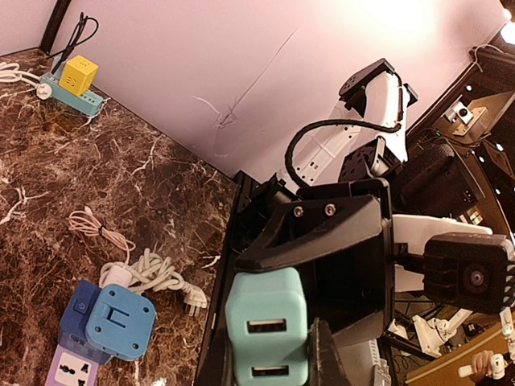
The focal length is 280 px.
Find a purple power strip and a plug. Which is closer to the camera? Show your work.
Purple power strip: pixel (70, 369), depth ≈ 19.9 cm
Plug: pixel (195, 299), depth ≈ 37.1 cm
Comparison: 19.9 < 37.1
Closer to the camera: purple power strip
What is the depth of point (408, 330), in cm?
78.2
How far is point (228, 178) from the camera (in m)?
0.776
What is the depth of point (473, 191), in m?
0.163
